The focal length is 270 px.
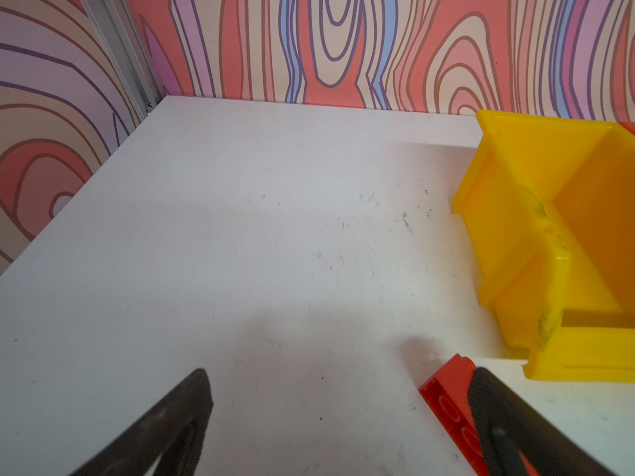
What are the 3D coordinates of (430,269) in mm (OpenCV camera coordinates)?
(92, 24, 210)

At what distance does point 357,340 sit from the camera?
17.8 centimetres

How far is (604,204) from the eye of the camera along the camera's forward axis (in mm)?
200

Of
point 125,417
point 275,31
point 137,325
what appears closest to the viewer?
point 125,417

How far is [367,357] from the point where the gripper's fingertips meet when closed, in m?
0.083

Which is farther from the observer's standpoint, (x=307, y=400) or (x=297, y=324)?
(x=297, y=324)

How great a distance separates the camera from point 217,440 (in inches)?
5.85

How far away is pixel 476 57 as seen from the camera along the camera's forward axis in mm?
351

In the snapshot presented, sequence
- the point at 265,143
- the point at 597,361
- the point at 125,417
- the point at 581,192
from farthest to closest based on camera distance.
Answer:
the point at 265,143 > the point at 581,192 > the point at 125,417 > the point at 597,361

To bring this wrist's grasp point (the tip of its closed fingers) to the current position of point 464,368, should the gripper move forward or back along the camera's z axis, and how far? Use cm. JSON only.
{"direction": "forward", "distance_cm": 4.2}

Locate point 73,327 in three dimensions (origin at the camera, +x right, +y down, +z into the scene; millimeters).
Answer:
(-158, 55, 189)

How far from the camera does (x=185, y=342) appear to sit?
18.1cm

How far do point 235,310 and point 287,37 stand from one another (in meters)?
0.344

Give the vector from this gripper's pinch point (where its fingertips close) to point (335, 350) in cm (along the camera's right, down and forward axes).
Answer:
(0.5, 1.9, 8.0)

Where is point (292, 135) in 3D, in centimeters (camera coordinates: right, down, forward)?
(-2.9, -11.8, 33.1)

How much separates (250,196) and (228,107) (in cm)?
17.4

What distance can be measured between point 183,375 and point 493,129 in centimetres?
26.4

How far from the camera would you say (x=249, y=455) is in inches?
5.67

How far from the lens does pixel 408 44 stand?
349 millimetres

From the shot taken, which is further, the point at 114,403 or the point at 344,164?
the point at 344,164

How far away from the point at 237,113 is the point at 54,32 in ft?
0.606

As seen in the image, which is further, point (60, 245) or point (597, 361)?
point (60, 245)

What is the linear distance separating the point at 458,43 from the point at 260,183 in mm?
322

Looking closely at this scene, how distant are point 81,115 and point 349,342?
38.8 centimetres

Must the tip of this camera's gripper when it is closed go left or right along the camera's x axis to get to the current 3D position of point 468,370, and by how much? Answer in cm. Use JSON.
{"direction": "right", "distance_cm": 7.3}

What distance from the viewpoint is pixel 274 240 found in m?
0.231

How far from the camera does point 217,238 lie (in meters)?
0.233
